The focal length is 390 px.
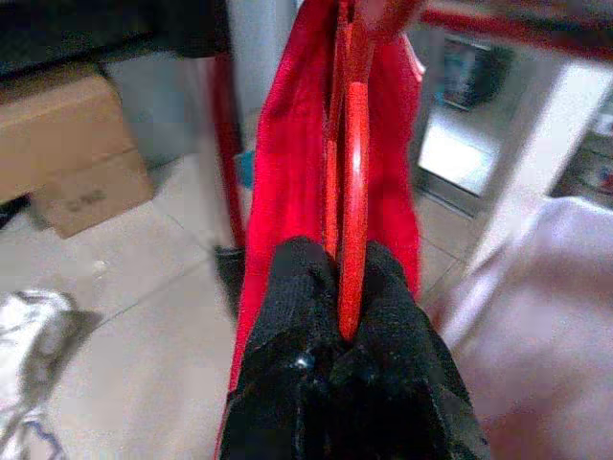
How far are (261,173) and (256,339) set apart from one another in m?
0.10

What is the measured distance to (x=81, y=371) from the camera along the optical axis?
36.61 inches

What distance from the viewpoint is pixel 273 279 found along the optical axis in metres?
0.07

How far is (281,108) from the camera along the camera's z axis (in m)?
0.15

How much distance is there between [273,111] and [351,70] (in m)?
0.09

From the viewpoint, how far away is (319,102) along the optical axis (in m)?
0.15

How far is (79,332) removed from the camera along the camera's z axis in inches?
39.39

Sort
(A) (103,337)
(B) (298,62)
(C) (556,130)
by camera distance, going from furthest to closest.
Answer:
(A) (103,337)
(C) (556,130)
(B) (298,62)

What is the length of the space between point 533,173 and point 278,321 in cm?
77.3

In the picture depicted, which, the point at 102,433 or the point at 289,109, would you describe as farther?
the point at 102,433

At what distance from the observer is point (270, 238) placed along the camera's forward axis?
0.14 metres

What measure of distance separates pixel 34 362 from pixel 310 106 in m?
1.00

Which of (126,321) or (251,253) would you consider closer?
(251,253)

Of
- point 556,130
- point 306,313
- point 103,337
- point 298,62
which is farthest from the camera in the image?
point 103,337

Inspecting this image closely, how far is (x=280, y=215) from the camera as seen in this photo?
14.7 centimetres

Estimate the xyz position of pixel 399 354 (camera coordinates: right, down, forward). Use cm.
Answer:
(1.4, 1.9, 5.9)

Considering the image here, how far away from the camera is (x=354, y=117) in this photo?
0.07 m

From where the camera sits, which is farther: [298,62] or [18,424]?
[18,424]

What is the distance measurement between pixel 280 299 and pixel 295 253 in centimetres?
1.4

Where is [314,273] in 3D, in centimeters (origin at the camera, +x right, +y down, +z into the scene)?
(0.1, 0.9, 7.0)

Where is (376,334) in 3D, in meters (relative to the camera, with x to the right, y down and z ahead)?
(0.011, 0.017, 0.061)

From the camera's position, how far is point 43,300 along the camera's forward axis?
99.6 cm

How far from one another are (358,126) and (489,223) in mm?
830
